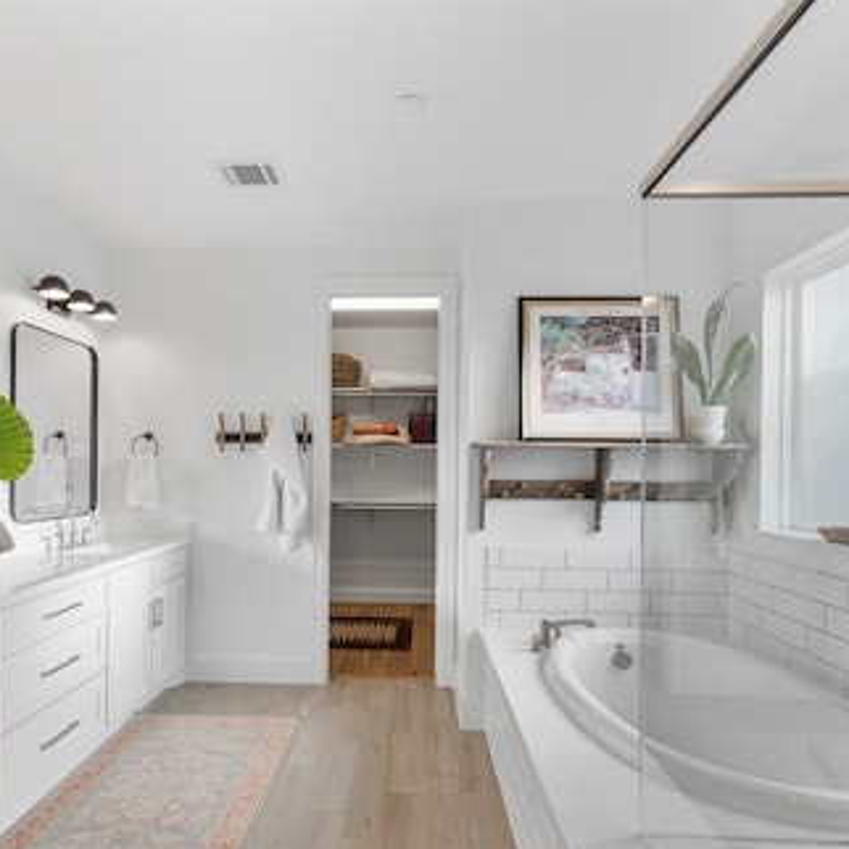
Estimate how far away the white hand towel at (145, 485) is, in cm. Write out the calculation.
Edges: (142, 454), (143, 509)
True span ≈ 29.0 cm
Span in pixels = sqrt((143 - 142)^2 + (509 - 454)^2) = 55 px
Focal length ≈ 750 px
Depth = focal length * true span / span in pixels = 750 * 29.0 / 55 = 395.5 cm
